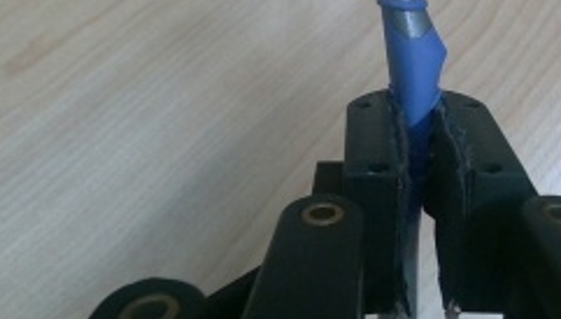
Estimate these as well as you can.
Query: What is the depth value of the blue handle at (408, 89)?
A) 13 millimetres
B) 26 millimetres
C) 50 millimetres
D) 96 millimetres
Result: D)
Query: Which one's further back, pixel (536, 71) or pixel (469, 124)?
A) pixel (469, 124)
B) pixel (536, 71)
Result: B)
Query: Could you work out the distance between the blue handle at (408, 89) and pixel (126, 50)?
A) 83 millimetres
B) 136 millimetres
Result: B)
